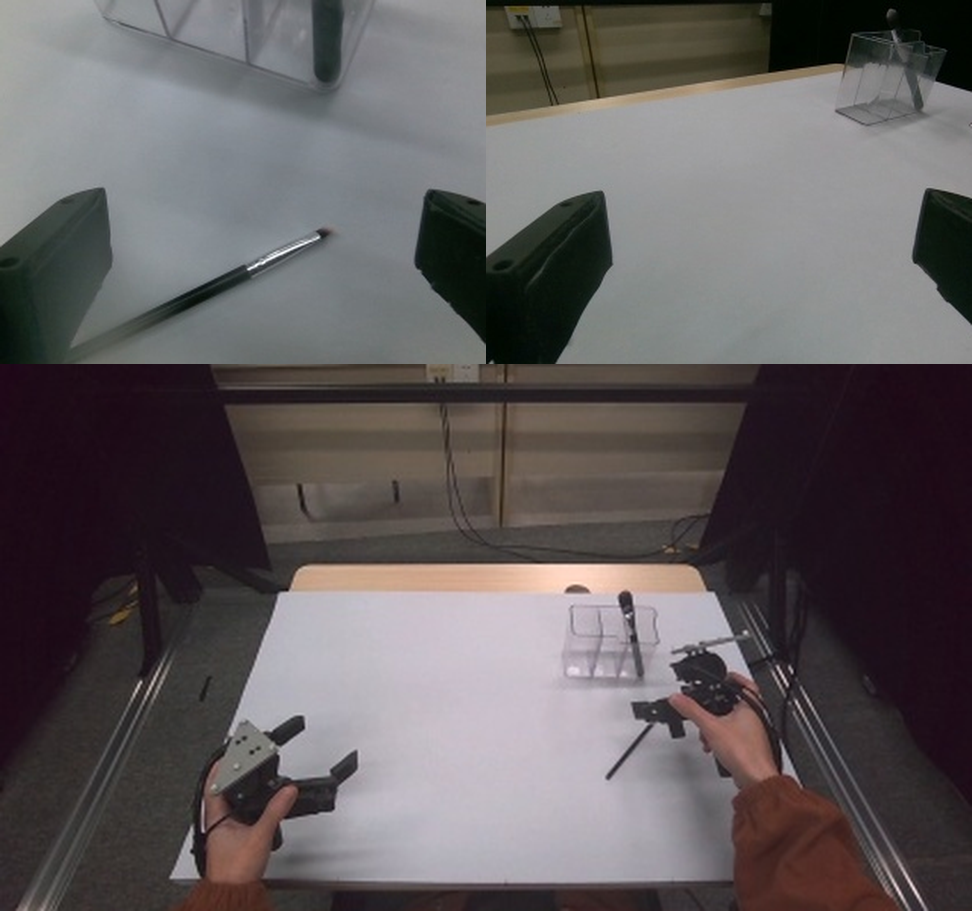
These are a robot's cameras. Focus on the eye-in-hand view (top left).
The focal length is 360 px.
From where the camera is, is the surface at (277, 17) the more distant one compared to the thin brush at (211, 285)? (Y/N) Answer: Y
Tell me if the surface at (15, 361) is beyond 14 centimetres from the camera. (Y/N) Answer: N
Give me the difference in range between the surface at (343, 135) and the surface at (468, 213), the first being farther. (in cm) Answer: My estimate is 7.5 centimetres.
